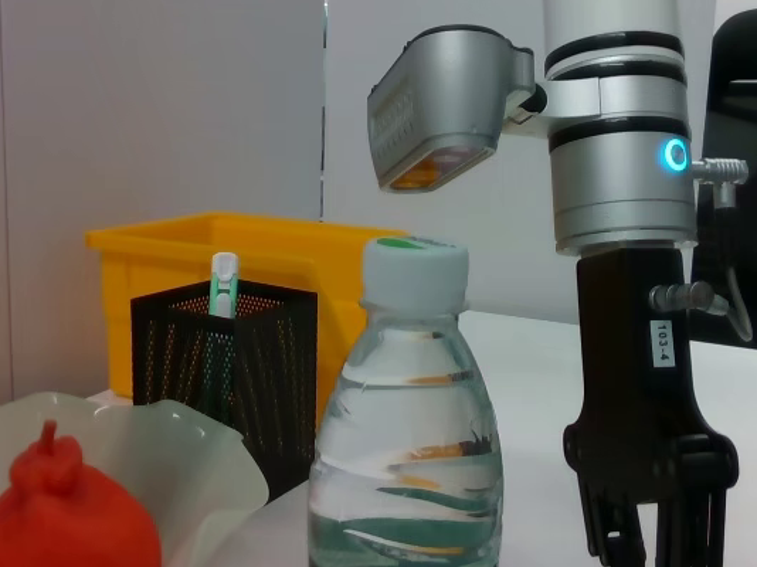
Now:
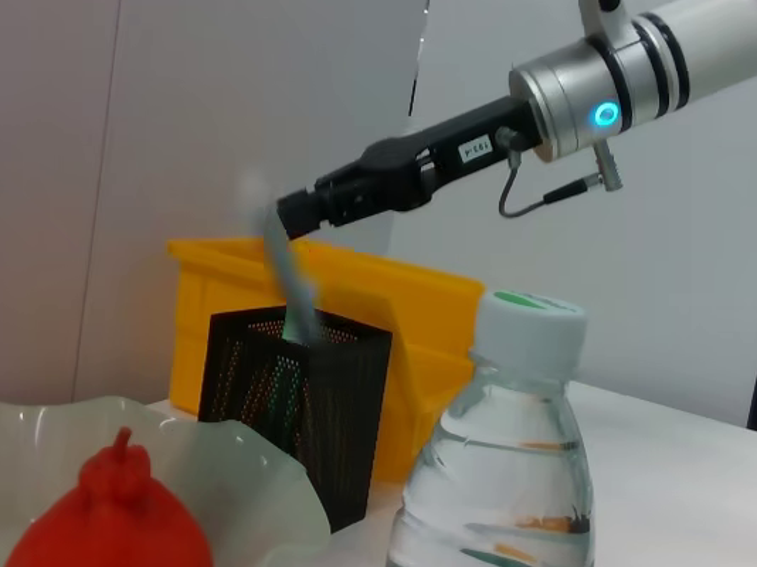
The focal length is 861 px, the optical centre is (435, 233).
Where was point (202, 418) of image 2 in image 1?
[136, 402]
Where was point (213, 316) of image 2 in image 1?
[133, 301]
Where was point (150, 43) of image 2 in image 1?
[37, 31]
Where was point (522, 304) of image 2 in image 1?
[404, 247]
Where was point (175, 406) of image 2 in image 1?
[115, 393]
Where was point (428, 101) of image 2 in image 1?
[341, 58]
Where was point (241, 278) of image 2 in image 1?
[164, 258]
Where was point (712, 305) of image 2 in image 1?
hidden
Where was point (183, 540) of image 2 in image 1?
[123, 520]
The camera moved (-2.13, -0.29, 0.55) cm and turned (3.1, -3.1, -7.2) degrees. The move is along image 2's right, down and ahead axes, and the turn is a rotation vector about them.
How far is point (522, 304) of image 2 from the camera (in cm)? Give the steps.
In image 1: (404, 247)
Lens distortion: small
Corrected for the turn = (404, 247) rotated by (-3.1, 3.1, 7.2) degrees = (446, 292)
Shift in x = 446 - 522 = -76 px
Pixels from centre = 446 - 435 = 11 px
Depth = (focal length · move right - pixels from centre · move ahead) / shift = (861 · (-2.13) - 11 · 0.55) / (-76) = (-1833.93 - 6.05) / (-76) = -1839.98 / (-76) = 24.2 cm
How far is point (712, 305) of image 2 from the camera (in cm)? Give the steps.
In image 1: hidden, so can't triangulate
Depth by eye ≈ 86.3 cm
